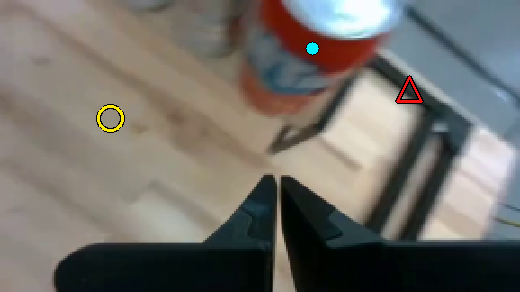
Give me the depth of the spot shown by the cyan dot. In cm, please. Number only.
12
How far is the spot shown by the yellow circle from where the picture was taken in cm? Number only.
34
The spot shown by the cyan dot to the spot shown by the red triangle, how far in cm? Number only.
36
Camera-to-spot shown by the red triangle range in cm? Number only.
41
